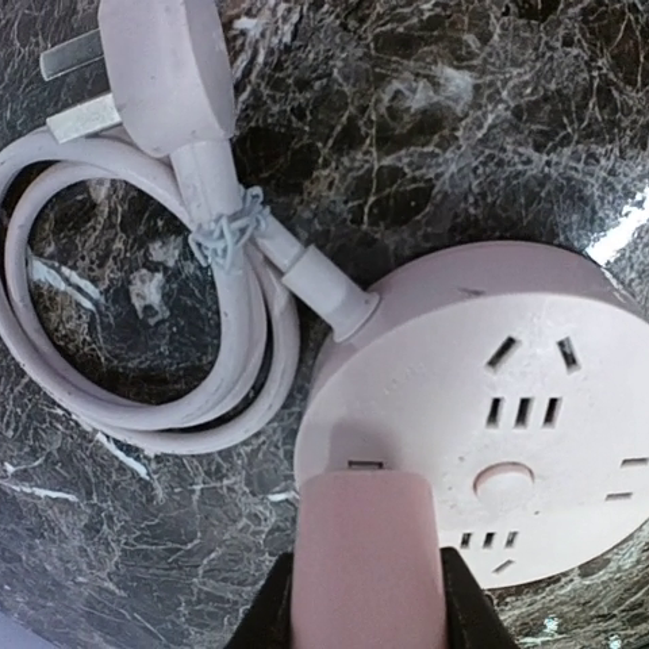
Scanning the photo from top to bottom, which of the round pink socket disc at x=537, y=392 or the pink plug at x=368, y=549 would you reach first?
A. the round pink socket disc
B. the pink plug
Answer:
A
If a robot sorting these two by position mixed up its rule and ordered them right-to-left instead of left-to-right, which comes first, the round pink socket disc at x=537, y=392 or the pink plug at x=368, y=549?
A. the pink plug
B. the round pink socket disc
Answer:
B
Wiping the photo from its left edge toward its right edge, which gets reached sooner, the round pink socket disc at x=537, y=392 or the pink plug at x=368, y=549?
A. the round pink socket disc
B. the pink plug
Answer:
B
